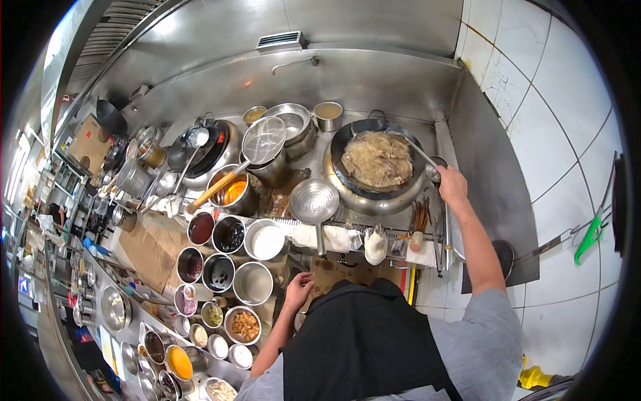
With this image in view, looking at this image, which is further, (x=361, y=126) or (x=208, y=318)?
(x=361, y=126)

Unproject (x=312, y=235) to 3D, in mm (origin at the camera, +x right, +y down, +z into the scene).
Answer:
(-14, 131, 867)

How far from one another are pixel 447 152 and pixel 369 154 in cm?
47.8

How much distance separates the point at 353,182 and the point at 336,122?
1.508ft

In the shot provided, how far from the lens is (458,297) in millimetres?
677

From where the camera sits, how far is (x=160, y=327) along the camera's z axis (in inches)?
27.30

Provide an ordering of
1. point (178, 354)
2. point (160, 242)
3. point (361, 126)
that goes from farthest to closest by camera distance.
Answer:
point (160, 242) → point (361, 126) → point (178, 354)

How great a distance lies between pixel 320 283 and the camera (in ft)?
4.70

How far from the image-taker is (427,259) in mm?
744

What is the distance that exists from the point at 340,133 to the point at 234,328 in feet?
3.26

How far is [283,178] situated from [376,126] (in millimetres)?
539

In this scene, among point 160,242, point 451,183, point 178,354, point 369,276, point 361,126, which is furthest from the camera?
point 160,242

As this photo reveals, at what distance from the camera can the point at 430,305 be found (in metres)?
0.95

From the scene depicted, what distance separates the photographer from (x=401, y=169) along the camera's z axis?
0.84 metres

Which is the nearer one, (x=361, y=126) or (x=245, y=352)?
(x=245, y=352)

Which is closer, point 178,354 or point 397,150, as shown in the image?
point 178,354

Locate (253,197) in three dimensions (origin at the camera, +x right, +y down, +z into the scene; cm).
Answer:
(-30.7, -3.7, 98.3)

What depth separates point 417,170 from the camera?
2.785 ft

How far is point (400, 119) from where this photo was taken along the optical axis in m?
1.12

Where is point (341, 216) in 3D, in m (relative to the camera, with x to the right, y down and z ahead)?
(0.120, 0.057, 0.961)

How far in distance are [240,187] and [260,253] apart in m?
0.36

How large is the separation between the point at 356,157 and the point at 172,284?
6.299 ft

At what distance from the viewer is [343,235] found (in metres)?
0.84
